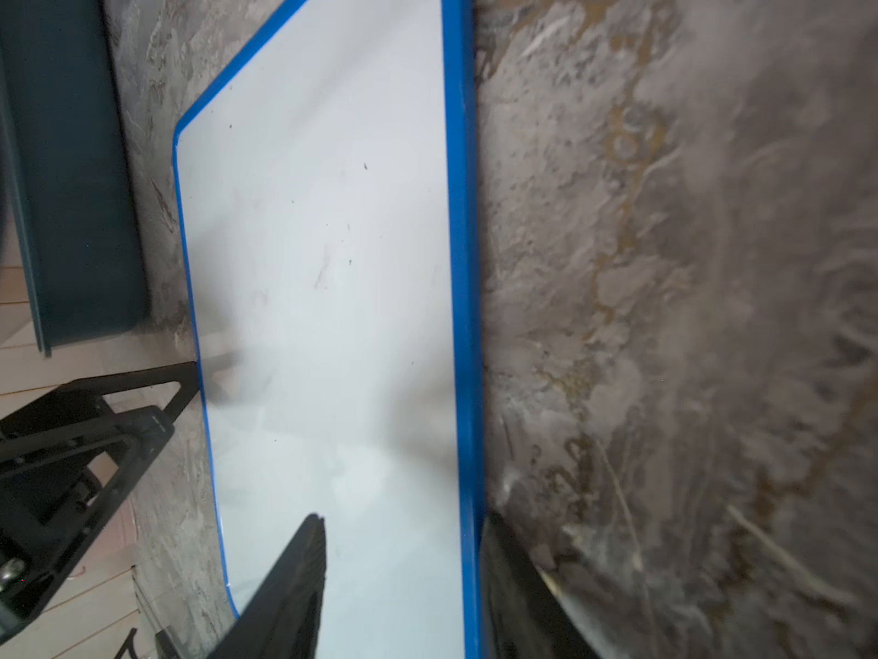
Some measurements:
The blue-edged whiteboard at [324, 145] — depth?
1. 121 mm
2. 24 mm
3. 71 mm
4. 41 mm
Answer: 1
How much left-right adjustment before the fingers are lined up with the blue-edged whiteboard?
1. right 27 mm
2. left 27 mm
Answer: 2
Am I supposed to move up or down in my camera frame to point at the blue-edged whiteboard?
1. up
2. down
Answer: 1
